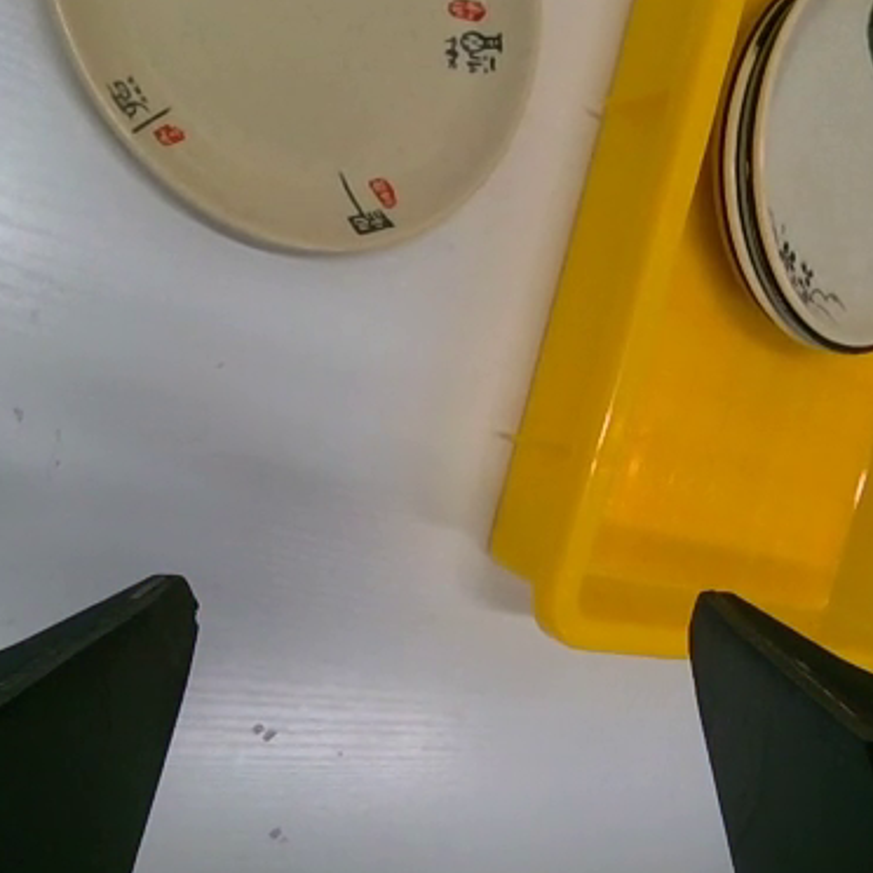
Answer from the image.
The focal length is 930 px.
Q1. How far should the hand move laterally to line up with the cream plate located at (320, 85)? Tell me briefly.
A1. 4.2 cm to the left.

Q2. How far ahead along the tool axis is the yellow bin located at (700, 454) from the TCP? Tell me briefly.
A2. 19.0 cm more.

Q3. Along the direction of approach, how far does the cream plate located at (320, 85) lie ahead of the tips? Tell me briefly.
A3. Roughly 19.2 cm.

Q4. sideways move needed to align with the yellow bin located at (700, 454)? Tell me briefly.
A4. Roughly 10.3 cm to the right for the yellow bin located at (700, 454).

